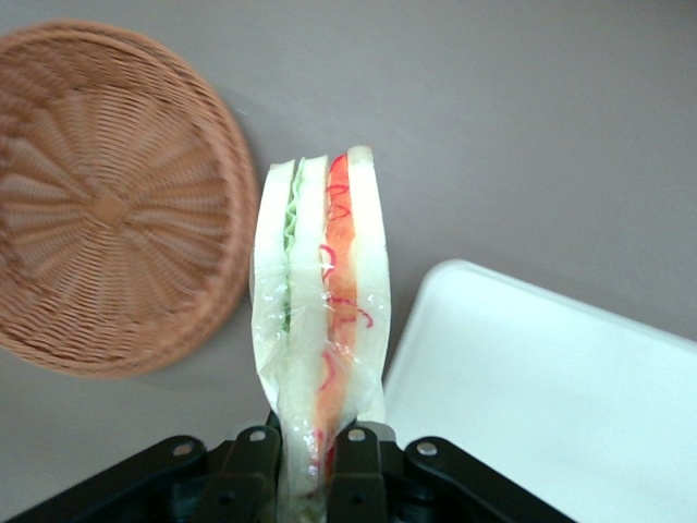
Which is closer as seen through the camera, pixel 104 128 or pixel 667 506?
pixel 104 128

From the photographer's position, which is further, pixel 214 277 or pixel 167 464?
pixel 214 277

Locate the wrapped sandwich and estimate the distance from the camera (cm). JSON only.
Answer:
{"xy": [321, 316], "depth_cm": 14.0}

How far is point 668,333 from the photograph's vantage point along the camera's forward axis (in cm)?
40.2

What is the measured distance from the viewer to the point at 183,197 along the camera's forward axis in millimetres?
382

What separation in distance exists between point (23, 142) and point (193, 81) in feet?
0.61

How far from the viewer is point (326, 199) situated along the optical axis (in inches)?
6.75

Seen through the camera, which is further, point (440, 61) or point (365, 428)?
point (440, 61)

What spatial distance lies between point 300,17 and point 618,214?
1.117ft

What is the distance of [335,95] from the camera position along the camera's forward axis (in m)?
0.38

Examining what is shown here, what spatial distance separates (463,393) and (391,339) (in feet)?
0.29

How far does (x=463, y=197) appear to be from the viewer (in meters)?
0.39

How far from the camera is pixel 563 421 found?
0.41 meters

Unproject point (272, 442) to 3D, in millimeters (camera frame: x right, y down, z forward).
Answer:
(-21, 48, 114)

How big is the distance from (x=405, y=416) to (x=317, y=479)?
32.5cm

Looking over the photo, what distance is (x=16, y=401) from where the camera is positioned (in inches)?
17.03

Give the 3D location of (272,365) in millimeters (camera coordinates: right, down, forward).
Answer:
(-25, 31, 134)

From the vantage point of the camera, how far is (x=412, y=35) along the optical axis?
373 millimetres
